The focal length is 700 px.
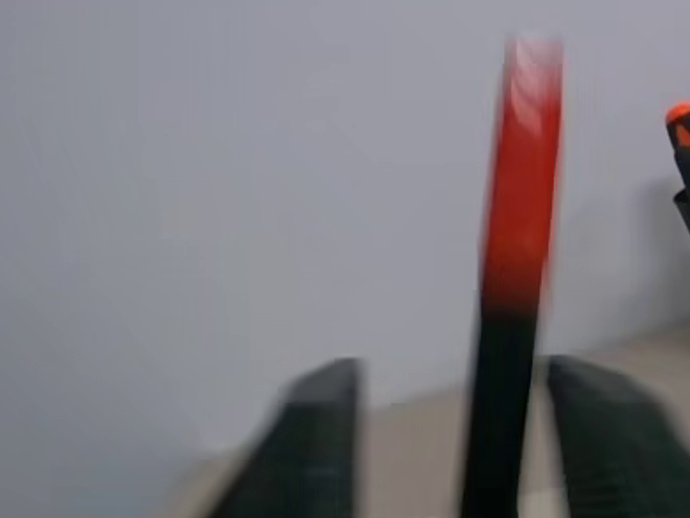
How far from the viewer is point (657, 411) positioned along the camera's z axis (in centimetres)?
8.0

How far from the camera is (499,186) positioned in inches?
3.86

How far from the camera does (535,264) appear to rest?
93 mm

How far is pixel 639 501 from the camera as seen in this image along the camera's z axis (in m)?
0.065

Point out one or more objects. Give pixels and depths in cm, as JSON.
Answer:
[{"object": "red cap", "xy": [521, 158], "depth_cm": 9.8}]

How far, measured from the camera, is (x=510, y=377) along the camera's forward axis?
8.9cm

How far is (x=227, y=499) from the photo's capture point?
72 mm

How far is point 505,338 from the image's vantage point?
90 millimetres

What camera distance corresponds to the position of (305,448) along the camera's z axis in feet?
0.257
